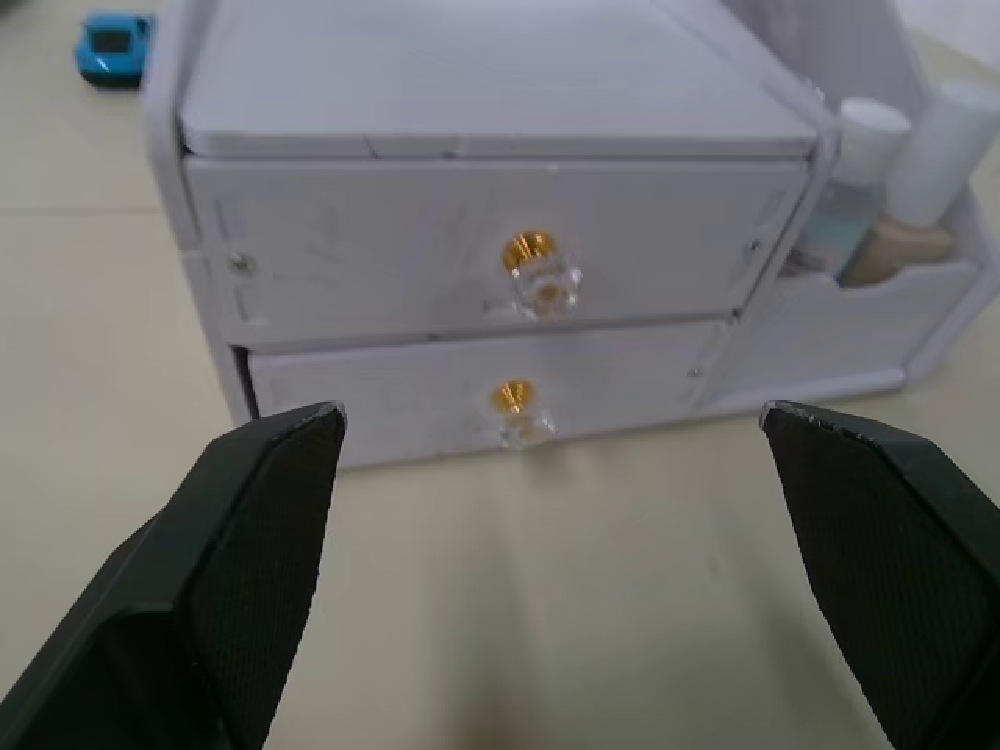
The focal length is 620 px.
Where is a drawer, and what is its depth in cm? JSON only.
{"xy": [328, 250], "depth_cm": 14.1}
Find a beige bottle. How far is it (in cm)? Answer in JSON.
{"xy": [897, 242], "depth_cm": 22.9}
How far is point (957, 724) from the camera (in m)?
0.06
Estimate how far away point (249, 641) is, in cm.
6.5
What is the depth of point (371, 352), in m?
0.17
